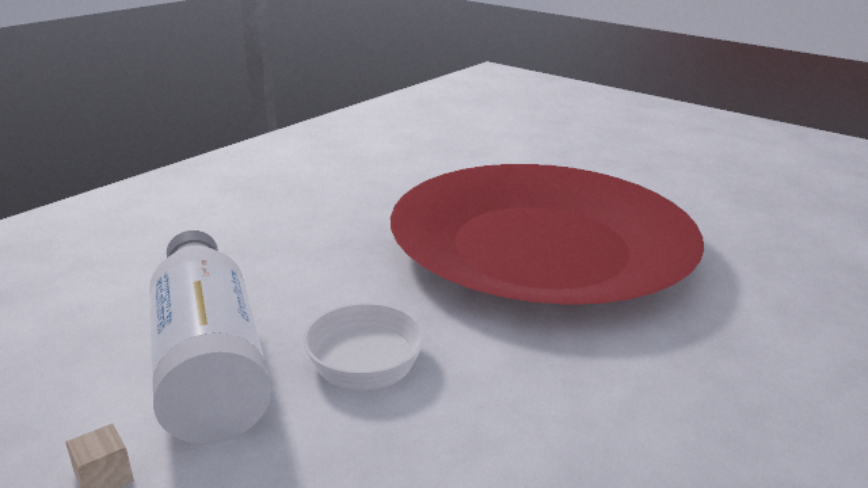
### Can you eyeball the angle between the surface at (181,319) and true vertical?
69 degrees

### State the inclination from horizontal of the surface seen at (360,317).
69 degrees

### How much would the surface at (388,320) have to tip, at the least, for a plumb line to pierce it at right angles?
69 degrees

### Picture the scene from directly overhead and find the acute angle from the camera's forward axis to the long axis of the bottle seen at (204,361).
21 degrees

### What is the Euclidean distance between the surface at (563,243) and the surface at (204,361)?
277mm

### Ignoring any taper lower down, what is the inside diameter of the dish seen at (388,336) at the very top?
60mm

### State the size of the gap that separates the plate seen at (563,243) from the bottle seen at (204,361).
100mm

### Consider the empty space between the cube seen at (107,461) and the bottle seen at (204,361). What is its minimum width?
16mm

